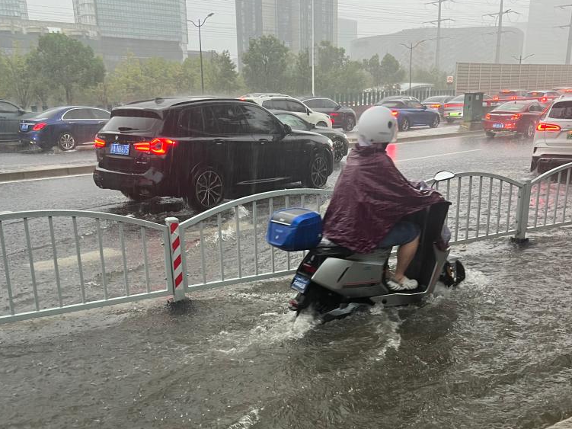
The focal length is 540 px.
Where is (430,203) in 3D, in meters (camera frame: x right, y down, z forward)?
(1.10, -0.08, 4.10)

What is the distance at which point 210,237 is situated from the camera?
675cm

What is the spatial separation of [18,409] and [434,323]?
298 centimetres

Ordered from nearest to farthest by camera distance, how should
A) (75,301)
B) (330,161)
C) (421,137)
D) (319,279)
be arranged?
(319,279)
(75,301)
(330,161)
(421,137)

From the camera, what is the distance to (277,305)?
4651mm

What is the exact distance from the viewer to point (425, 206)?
408 centimetres

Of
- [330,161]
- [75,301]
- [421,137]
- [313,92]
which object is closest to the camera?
[75,301]

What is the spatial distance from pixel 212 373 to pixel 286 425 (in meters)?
0.74

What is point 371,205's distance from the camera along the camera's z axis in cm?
399

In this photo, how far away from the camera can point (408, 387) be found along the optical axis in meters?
3.39

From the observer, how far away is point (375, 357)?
148 inches

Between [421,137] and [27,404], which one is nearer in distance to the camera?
[27,404]

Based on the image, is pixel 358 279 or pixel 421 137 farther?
pixel 421 137

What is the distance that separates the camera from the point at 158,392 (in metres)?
3.36

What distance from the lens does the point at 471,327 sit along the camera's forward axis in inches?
166

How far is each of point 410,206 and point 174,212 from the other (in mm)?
4946

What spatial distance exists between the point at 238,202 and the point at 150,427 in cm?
221

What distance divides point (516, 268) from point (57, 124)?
14.6 meters

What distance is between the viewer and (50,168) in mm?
12255

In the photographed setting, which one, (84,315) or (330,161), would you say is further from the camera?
(330,161)

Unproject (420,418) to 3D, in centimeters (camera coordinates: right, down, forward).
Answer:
(77, 117, 308)

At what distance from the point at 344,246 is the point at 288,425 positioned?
143 centimetres

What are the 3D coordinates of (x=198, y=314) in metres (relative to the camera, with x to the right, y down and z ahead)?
(-0.73, 0.83, 4.49)
